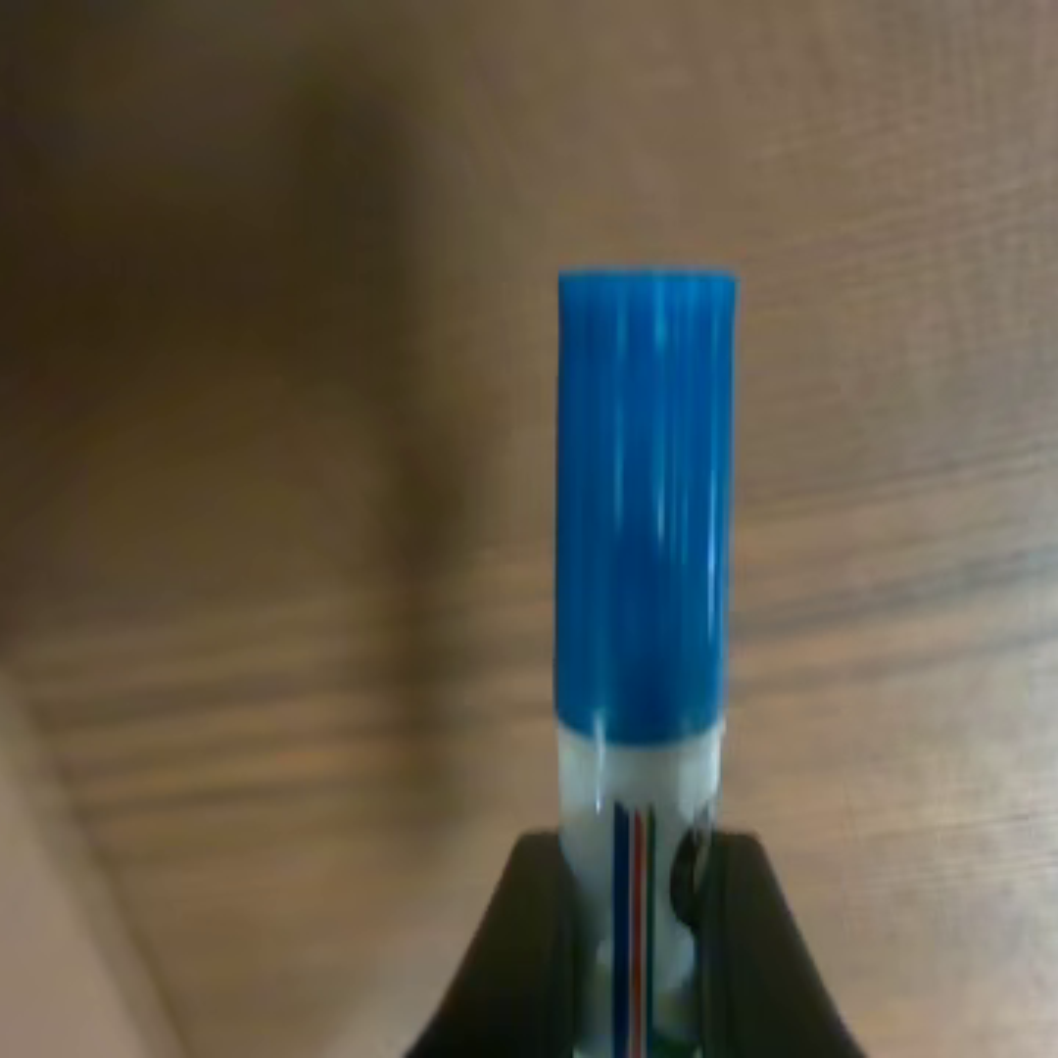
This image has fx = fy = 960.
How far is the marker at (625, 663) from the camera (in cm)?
8.0
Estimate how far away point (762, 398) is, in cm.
14.6
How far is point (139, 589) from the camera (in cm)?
17.3
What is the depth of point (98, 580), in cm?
17.4
